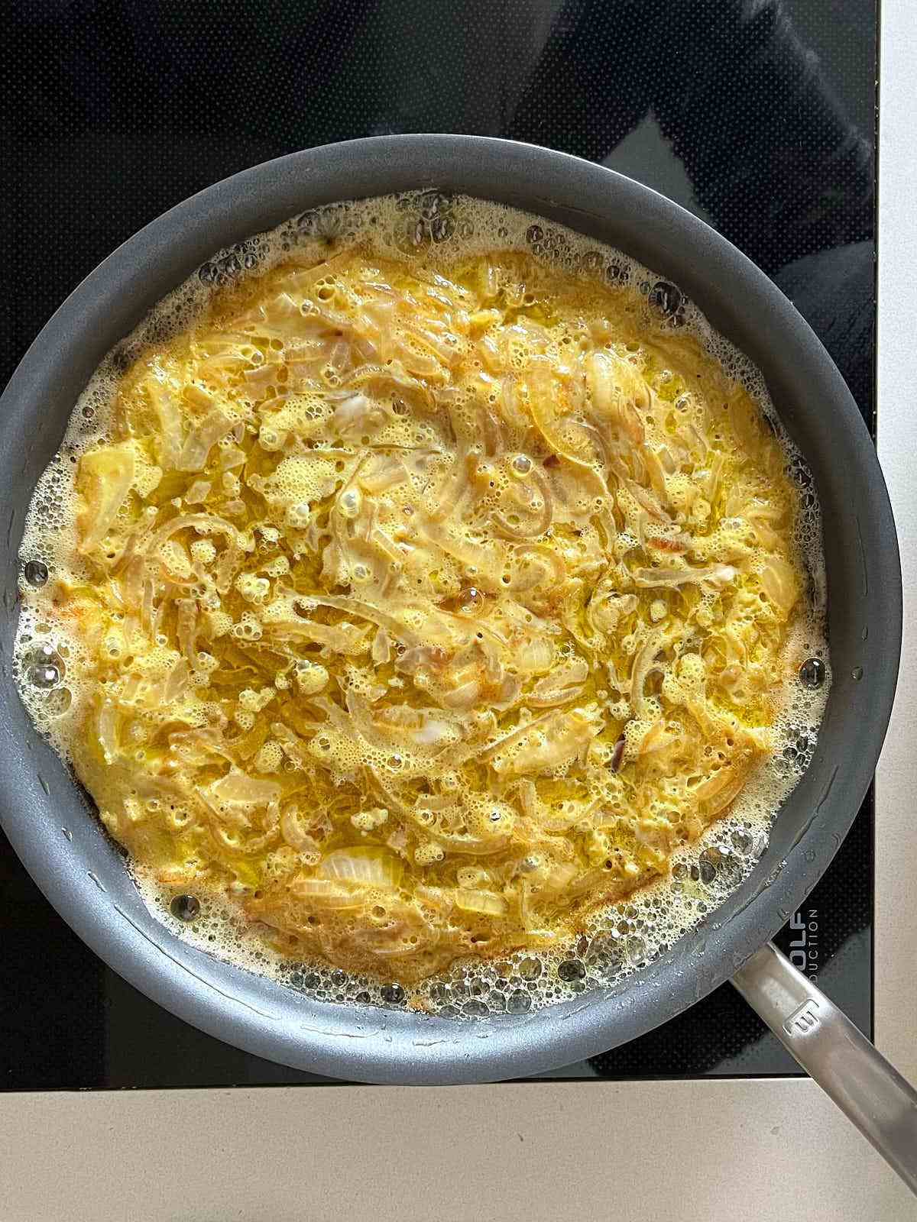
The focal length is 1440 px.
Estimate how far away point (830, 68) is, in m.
0.461
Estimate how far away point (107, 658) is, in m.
0.420
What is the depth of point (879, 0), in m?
0.463
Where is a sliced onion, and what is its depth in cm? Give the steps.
Location: (362, 867)
Edges: (319, 864), (403, 869)
Apparent size = √((403 − 319)² + (869 − 864)²) = 84 px
Physical size ≈ 2.5 cm
Depth = focal length × physical size ÷ apparent size = 1440 × 2.5 ÷ 84 = 42.9 cm
